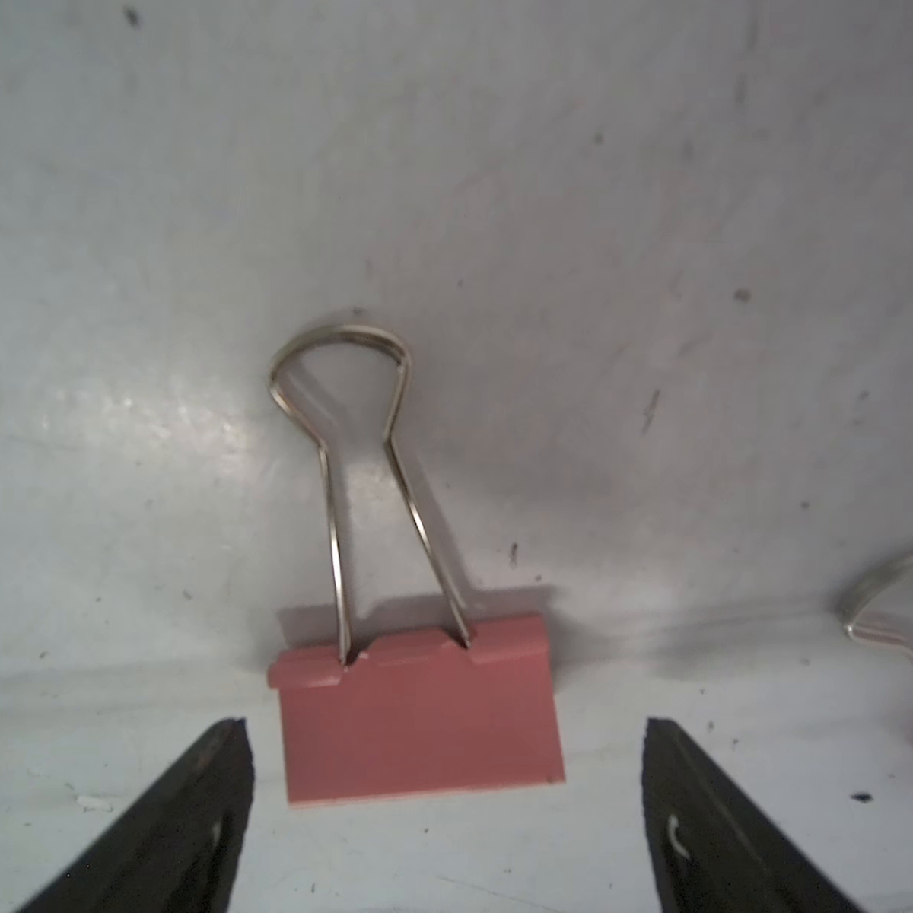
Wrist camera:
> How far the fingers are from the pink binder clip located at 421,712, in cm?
0.9 centimeters
